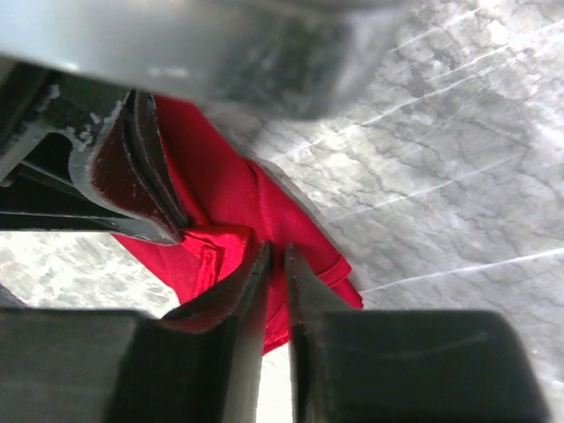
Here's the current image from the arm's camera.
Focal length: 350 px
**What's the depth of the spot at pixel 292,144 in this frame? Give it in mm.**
145 millimeters.

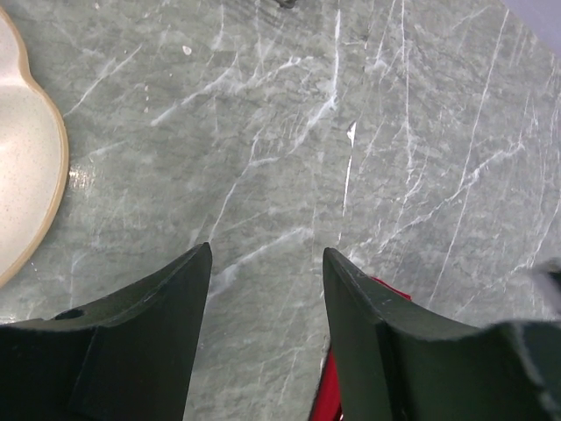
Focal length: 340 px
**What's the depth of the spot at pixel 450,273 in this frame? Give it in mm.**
440 millimeters.

